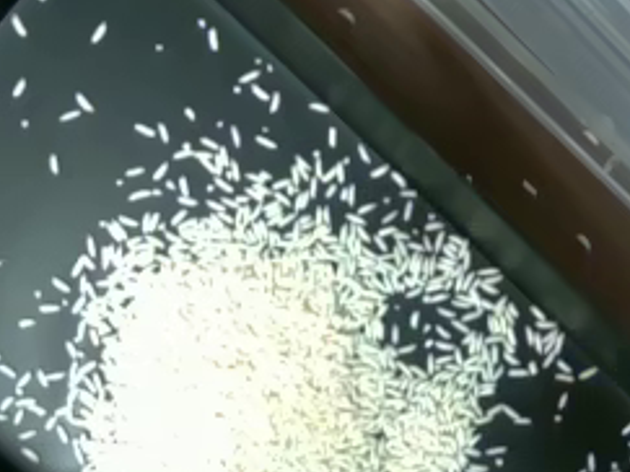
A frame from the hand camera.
measured depth of the point at (377, 351)	27.4 centimeters.
measured depth of the point at (327, 309)	27.3 centimeters.
measured depth of the point at (525, 330)	27.4 centimeters.
measured depth of the point at (535, 260)	26.8 centimeters.
measured depth of the point at (385, 151)	26.8 centimeters.
